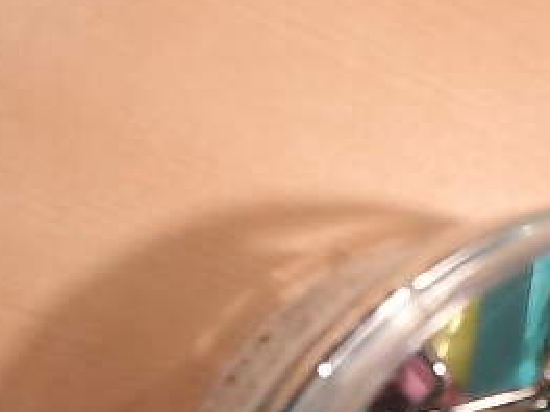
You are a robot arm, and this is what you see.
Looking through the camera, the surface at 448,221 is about 15.1 centimeters away.
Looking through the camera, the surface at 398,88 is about 15.2 centimeters away.
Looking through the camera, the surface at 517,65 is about 15.6 centimeters away.
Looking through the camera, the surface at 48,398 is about 13.8 centimeters away.
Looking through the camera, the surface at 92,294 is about 14.1 centimeters away.
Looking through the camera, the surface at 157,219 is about 14.3 centimeters away.
